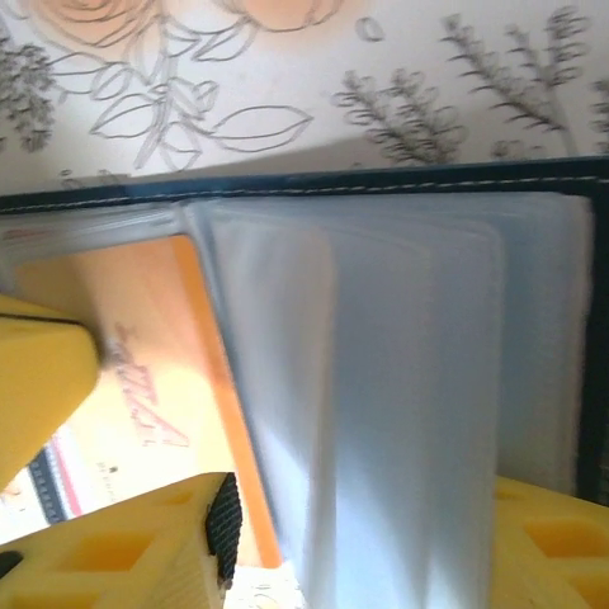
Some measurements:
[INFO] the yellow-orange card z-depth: 12.2 centimeters
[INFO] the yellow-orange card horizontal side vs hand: left
